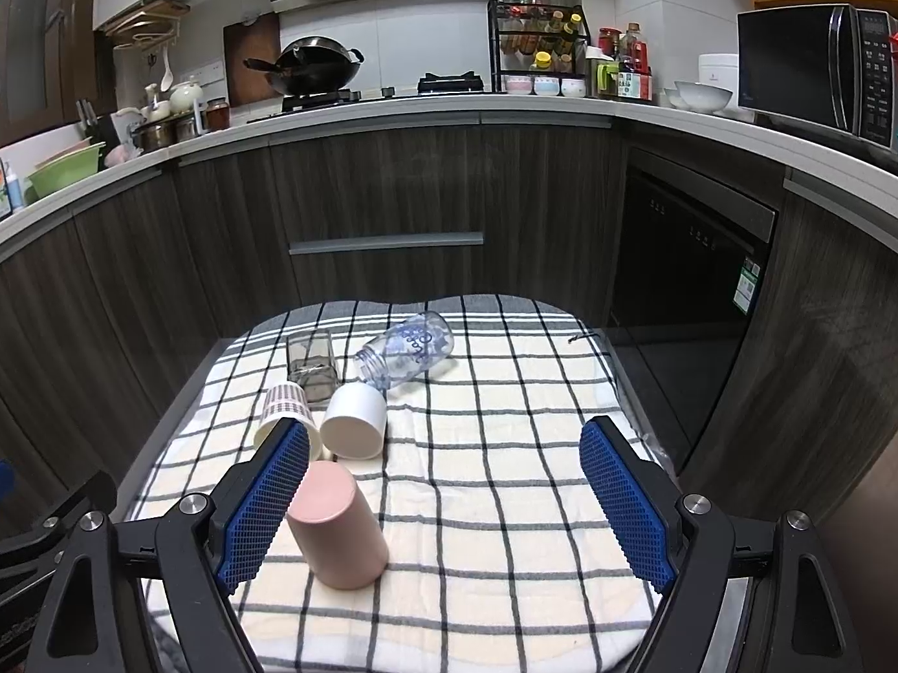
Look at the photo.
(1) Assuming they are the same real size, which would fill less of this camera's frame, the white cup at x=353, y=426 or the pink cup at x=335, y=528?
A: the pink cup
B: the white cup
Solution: B
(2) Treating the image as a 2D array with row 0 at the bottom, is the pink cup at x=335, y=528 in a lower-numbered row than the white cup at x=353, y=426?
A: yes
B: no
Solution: A
